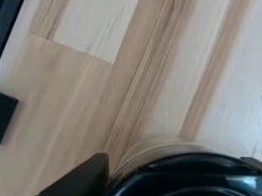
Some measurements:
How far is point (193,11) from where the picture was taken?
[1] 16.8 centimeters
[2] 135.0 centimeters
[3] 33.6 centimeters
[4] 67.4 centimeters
1

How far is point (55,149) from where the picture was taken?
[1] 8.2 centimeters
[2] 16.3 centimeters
2

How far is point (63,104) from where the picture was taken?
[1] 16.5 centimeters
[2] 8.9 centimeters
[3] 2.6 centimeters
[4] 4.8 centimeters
1

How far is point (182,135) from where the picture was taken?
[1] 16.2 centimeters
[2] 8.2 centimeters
1

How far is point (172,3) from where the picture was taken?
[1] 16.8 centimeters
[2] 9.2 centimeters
1

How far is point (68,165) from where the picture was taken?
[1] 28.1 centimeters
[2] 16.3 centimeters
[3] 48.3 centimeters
2

